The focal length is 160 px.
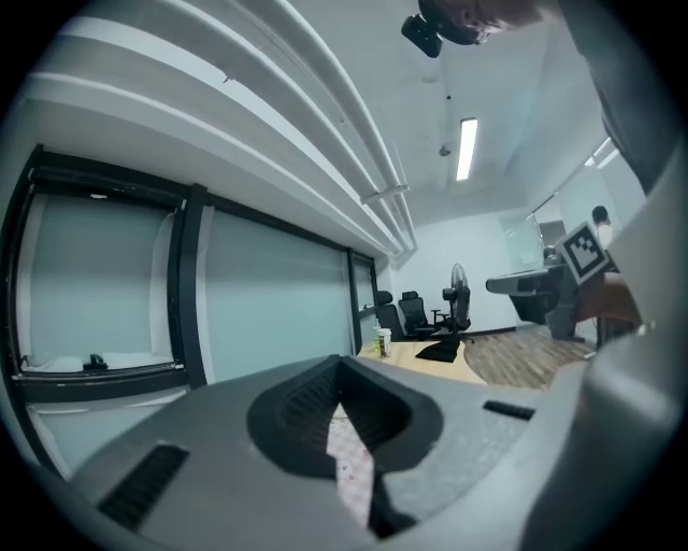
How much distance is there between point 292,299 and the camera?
1228 millimetres

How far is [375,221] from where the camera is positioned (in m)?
1.932

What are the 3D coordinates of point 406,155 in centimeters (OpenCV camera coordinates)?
(104.8, -199.7, 222.9)

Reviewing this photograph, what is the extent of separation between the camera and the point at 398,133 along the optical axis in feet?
5.924

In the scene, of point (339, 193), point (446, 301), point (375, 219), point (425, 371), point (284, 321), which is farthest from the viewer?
point (446, 301)

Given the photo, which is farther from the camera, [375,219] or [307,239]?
[375,219]

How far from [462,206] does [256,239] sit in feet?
13.269

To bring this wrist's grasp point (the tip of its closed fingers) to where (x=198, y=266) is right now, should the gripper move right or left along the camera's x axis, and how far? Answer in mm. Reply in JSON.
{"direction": "left", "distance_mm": 738}

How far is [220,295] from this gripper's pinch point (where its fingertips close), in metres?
0.942

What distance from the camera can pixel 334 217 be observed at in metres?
1.283

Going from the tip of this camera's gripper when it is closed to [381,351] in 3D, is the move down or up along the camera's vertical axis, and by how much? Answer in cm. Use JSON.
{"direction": "down", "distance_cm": 44.6}

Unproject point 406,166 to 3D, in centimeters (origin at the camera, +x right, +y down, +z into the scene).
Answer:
(113.8, -197.4, 248.9)

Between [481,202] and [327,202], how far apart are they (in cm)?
370.7

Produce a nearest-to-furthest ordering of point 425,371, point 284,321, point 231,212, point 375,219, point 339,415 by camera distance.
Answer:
point 339,415
point 425,371
point 231,212
point 284,321
point 375,219

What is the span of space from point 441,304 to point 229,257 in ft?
11.694

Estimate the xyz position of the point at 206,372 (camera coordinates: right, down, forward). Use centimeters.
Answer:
(-68.9, 49.1, 59.8)

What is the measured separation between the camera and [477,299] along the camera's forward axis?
2.728 meters

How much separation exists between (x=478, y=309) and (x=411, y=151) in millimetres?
3217

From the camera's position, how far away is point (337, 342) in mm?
1657

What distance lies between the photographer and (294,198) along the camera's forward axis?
88.9 centimetres

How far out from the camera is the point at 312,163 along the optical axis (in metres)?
0.898

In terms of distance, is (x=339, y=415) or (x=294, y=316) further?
(x=294, y=316)

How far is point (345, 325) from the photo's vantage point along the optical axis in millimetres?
1860

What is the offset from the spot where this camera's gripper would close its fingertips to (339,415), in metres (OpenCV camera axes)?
(-0.024, 0.455, 0.369)

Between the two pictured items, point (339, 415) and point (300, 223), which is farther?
point (300, 223)

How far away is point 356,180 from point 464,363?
1360 millimetres

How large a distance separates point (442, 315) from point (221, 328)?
9.979 feet
